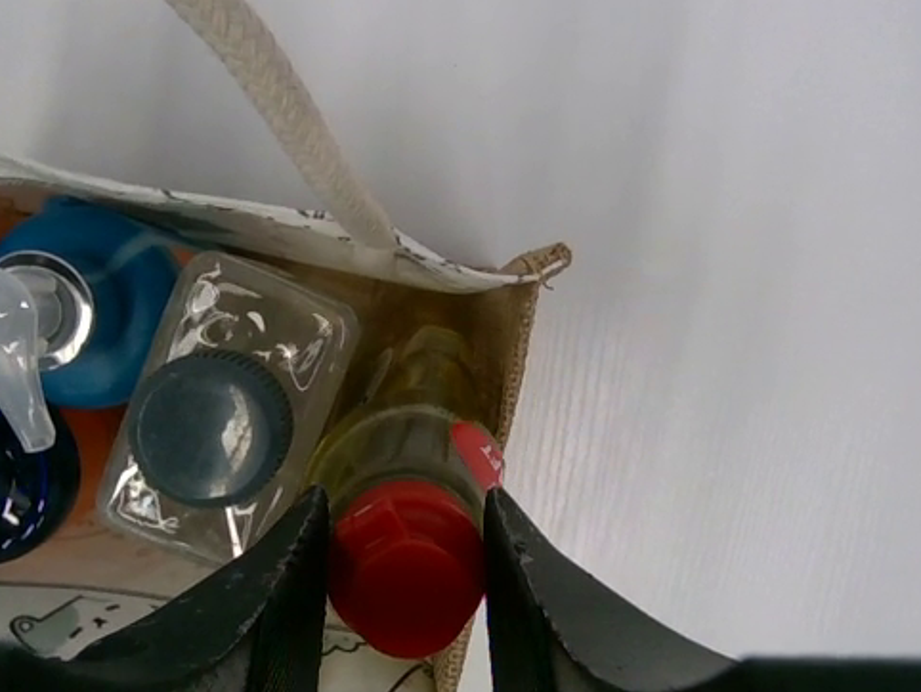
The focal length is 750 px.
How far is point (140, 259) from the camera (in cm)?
19.7
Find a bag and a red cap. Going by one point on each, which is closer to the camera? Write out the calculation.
Bag: pixel (88, 582), depth ≈ 21.0 cm
Red cap: pixel (407, 557), depth ≈ 12.5 cm
Comparison: 12.5 < 21.0
Closer: red cap
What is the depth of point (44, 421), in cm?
16.0
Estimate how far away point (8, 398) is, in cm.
15.8
